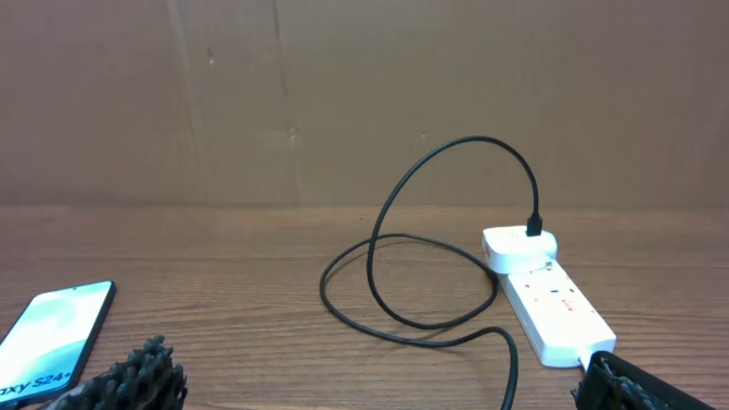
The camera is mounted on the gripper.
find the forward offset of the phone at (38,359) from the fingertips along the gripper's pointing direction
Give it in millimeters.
189
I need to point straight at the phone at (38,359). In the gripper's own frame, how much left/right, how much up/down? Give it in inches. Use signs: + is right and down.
-11.7, 6.9
